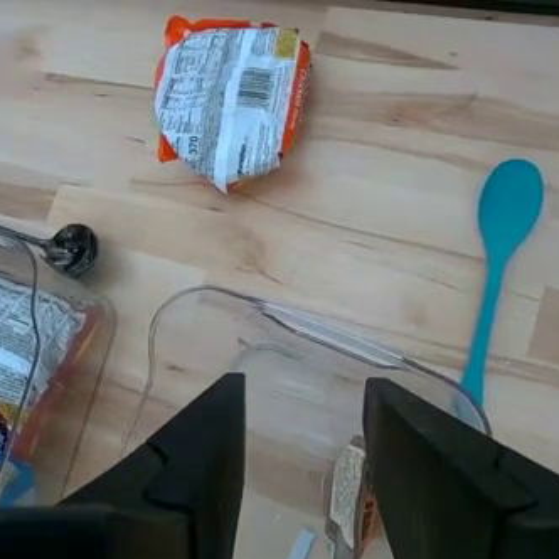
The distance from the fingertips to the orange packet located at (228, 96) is 309 mm.
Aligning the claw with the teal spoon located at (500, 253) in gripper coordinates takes 140 mm to the right and 32 mm down.
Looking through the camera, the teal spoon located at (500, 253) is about 338 mm away.
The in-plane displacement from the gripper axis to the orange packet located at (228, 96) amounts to 31 mm to the left and 59 mm up.
